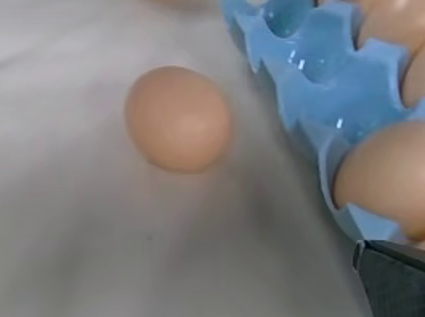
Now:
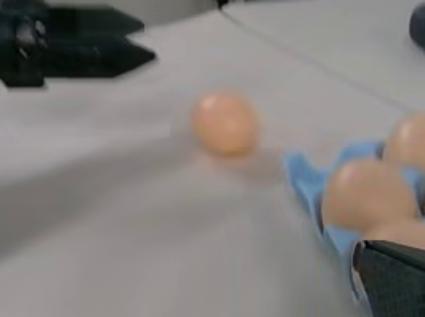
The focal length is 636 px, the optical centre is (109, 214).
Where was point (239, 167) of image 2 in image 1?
[169, 3]
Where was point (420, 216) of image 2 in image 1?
[354, 49]
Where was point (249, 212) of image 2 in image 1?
[178, 48]
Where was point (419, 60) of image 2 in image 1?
out of view
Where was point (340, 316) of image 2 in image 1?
[268, 150]
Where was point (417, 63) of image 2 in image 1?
out of view
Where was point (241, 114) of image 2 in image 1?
out of view
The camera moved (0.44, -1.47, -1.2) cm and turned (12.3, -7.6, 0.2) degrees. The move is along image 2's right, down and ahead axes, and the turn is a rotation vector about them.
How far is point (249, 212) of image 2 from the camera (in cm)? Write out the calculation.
Match in image 1: (178, 48)
Lens distortion: small
Corrected for the turn = (178, 48) rotated by (-12.3, 7.6, -0.2) degrees = (261, 186)
Parallax in y = 186 - 212 = -26 px
Pixels from centre = 186 - 214 = -28 px
Depth = (focal length * move down - pixels from centre * move ahead) / parallax = (636 * (-1.47) - (-28) * (-1.2)) / (-26) = (-934.92 - 33.6) / (-26) = -968.52 / (-26) = 37.3 cm
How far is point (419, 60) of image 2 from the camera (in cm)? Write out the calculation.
Match in image 1: out of view, so can't triangulate
Depth by eye ~ 55.4 cm
